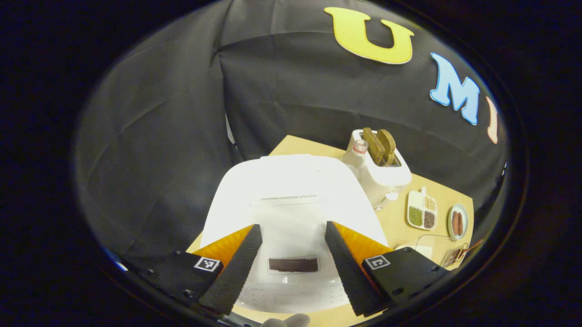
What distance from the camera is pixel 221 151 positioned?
75.3 cm

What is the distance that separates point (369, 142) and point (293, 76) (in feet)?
1.401

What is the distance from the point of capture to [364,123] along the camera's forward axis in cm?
55.3

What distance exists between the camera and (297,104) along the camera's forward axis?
0.595m

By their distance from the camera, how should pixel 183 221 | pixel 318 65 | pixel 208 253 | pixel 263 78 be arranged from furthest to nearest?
1. pixel 183 221
2. pixel 263 78
3. pixel 318 65
4. pixel 208 253

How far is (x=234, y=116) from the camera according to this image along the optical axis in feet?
2.478

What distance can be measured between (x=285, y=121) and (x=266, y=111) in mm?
114

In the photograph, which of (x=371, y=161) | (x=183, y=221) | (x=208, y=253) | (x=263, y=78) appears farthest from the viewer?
(x=183, y=221)

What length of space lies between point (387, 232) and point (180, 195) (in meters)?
0.918

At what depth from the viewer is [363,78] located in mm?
414

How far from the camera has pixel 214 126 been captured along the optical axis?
0.654 m

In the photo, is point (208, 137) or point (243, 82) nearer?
point (243, 82)

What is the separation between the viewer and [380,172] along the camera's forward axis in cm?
31.3

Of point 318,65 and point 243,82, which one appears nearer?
point 318,65

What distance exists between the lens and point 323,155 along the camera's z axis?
615 millimetres

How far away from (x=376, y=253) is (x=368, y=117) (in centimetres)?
60.6

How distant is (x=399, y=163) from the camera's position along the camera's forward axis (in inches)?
13.01

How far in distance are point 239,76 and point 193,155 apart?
0.498m

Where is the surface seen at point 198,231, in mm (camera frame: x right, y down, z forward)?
(-618, 491, 714)

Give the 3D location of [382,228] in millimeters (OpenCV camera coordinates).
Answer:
(284, 223, 351)

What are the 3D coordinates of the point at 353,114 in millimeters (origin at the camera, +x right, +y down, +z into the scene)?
(261, -248, 543)

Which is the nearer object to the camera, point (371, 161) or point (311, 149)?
point (371, 161)

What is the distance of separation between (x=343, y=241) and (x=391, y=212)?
414mm
